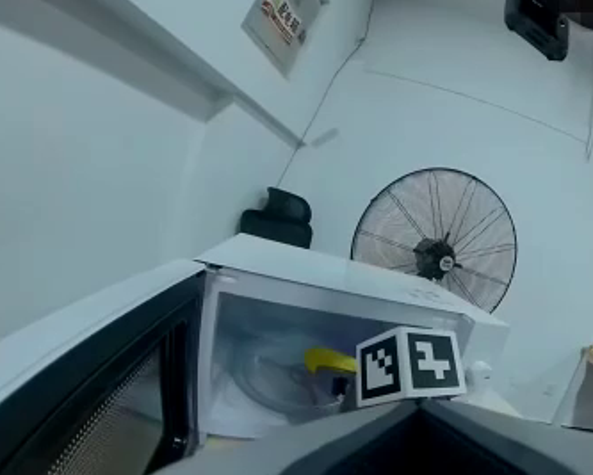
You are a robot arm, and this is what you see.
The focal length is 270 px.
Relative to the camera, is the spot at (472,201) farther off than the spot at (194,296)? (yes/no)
Yes.
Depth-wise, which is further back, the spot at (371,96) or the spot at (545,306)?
The spot at (371,96).
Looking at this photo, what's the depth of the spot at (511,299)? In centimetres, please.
125.4 cm.
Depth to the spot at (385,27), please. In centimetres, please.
164.8 cm.
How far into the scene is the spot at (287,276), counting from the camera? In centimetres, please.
32.2 cm.
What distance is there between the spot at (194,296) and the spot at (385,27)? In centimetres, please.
217.8 cm.
